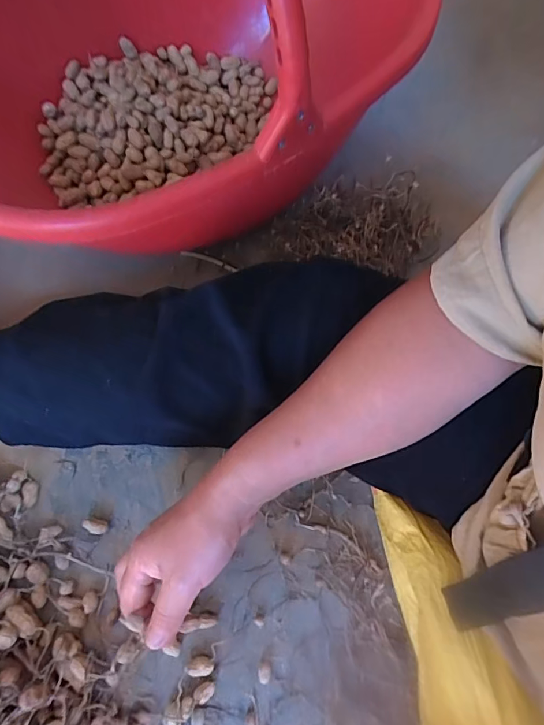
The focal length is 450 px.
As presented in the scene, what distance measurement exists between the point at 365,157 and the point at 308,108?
377 mm

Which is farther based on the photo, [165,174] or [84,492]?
[165,174]

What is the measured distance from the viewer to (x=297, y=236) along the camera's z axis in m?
0.512

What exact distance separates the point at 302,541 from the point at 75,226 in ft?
1.091

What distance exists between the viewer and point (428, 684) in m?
0.349

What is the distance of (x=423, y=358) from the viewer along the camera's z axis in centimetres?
27.2

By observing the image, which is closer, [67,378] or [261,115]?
[67,378]

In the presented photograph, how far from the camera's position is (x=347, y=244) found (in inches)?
18.80

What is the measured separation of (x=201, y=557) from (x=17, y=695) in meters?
0.205

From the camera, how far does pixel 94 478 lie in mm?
444

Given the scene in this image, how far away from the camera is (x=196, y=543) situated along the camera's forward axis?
29.1cm

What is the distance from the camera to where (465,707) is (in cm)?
32.4

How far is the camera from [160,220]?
14.16 inches

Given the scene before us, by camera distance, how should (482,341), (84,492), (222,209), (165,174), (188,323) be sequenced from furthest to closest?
(165,174) > (84,492) > (222,209) > (188,323) > (482,341)

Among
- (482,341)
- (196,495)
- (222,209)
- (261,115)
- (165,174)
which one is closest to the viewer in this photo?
(482,341)

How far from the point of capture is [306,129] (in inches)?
14.33

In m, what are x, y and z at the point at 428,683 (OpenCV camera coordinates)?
(0.122, 0.249, 0.349)

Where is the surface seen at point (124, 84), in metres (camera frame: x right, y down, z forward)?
(-0.165, -0.311, 0.509)

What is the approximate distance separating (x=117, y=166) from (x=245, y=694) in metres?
0.518

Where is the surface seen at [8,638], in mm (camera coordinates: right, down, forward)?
(-207, 216, 362)

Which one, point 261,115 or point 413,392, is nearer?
point 413,392

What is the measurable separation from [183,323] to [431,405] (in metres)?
0.190

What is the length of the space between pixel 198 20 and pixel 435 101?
1.105 feet
